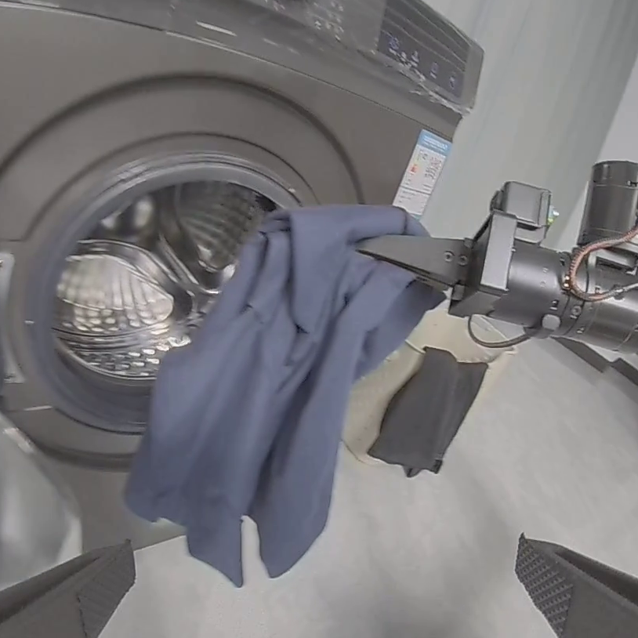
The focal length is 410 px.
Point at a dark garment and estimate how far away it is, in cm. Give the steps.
Pixel: (424, 417)
Opposite edges: (399, 465), (454, 356)
Size in pixels = √((454 − 399)² + (465 − 356)²) = 122 px
Physical size ≈ 25.7 cm
Distance from the camera = focal length × physical size ÷ size in pixels = 410 × 25.7 ÷ 122 = 86.4 cm
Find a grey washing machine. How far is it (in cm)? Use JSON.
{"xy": [121, 62], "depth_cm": 23.8}
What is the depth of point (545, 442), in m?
1.326
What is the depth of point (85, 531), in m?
0.501
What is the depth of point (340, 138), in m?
0.386
